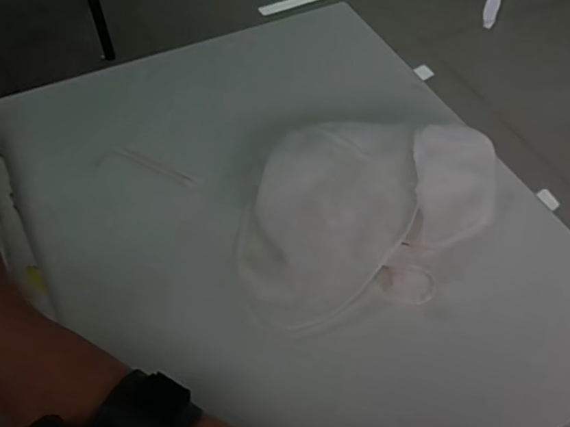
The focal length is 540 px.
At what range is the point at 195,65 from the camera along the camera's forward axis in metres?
0.470

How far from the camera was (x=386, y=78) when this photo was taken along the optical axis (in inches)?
18.04

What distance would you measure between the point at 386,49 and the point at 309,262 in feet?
0.763

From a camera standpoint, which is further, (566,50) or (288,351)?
(566,50)

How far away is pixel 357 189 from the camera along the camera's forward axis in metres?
0.344

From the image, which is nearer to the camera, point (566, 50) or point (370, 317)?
point (370, 317)

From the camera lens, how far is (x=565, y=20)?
97.75 inches

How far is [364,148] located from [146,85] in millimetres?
201

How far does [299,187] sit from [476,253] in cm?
12.2

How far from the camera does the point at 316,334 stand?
316 mm

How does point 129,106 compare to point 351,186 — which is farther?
point 129,106

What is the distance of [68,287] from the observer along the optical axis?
33.1 centimetres

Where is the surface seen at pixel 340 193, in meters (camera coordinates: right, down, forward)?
(0.035, -0.013, 0.341)

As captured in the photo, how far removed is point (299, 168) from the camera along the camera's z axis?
34.0 centimetres

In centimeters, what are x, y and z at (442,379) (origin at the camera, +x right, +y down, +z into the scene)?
(8.9, 9.4, 30.6)

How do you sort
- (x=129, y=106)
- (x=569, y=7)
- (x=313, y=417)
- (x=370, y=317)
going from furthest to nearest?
1. (x=569, y=7)
2. (x=129, y=106)
3. (x=370, y=317)
4. (x=313, y=417)

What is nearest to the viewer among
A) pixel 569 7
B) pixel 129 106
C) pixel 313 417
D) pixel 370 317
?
pixel 313 417

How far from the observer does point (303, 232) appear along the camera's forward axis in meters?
0.326

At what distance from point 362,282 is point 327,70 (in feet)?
0.721

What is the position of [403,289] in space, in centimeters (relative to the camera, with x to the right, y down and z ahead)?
(7.2, 4.6, 32.6)

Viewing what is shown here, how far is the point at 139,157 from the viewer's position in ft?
1.295

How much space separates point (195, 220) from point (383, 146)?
0.451 feet

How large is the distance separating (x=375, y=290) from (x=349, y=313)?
0.021 m
